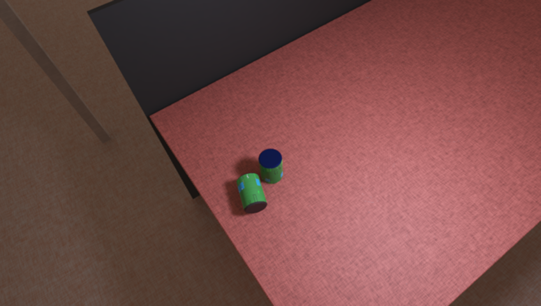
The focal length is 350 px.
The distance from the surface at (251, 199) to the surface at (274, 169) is 4.4 inches.
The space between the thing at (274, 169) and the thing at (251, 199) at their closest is 0.4 inches.
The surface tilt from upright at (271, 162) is 90 deg.
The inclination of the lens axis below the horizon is 57 deg.
